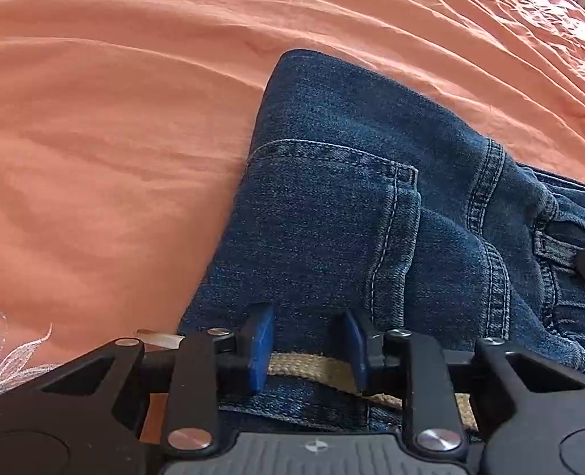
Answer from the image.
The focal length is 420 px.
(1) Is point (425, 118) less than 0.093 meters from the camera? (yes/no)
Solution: no
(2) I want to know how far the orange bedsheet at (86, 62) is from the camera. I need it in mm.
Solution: 255 millimeters
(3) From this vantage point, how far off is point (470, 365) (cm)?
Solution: 9.1 centimeters
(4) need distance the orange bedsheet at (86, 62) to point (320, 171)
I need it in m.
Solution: 0.202 meters
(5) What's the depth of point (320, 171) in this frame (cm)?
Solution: 16.6 centimeters
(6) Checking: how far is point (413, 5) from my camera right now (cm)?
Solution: 41.0 centimeters
